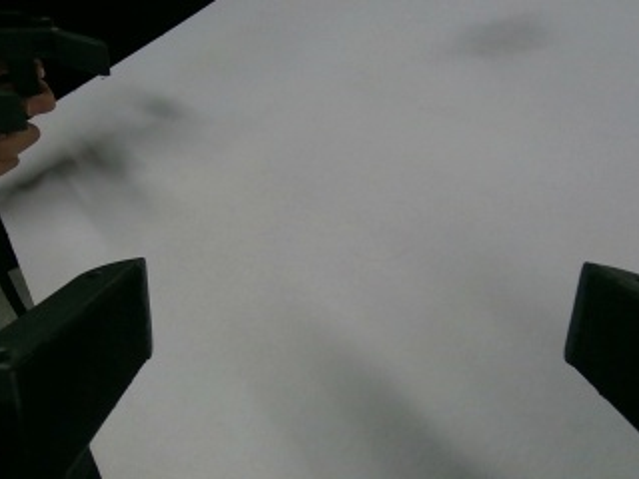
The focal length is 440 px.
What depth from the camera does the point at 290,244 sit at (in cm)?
23.5

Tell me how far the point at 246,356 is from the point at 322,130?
16.2 centimetres

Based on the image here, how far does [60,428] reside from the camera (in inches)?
2.55

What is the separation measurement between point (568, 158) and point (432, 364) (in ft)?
0.40

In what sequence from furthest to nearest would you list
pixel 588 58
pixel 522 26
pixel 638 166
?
1. pixel 522 26
2. pixel 588 58
3. pixel 638 166

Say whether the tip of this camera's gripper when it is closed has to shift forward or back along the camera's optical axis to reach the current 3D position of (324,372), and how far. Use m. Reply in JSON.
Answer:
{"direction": "forward", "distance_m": 0.069}

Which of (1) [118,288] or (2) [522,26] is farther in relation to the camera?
(2) [522,26]

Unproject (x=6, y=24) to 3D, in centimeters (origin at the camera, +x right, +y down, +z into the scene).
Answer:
(-22.8, -15.6, 31.0)

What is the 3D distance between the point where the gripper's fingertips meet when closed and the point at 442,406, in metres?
0.08

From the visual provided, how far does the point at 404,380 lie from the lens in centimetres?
16.8

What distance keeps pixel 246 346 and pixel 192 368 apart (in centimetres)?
2.8

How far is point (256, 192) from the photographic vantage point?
0.897ft

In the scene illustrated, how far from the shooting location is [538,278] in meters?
0.18

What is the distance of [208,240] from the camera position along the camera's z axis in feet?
0.85

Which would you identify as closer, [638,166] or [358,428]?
[358,428]

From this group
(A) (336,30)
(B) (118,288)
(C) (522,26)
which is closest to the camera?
(B) (118,288)

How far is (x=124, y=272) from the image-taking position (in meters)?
0.08

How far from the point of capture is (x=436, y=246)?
0.665 feet

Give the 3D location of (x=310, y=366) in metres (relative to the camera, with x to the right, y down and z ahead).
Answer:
(-0.004, 0.054, 0.185)

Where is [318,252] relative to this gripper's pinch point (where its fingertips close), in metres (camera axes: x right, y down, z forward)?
(-0.008, 0.000, 0.112)

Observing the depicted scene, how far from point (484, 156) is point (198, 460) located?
7.76 inches

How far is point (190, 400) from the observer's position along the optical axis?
0.19 metres

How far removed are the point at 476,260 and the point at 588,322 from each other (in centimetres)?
10.2

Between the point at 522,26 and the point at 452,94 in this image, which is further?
the point at 522,26

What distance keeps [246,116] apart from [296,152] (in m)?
0.08

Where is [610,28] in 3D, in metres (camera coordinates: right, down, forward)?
(0.173, -0.126, 0.260)

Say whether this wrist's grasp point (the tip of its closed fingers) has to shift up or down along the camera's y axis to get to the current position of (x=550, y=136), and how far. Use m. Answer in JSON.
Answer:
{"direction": "up", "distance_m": 0.059}
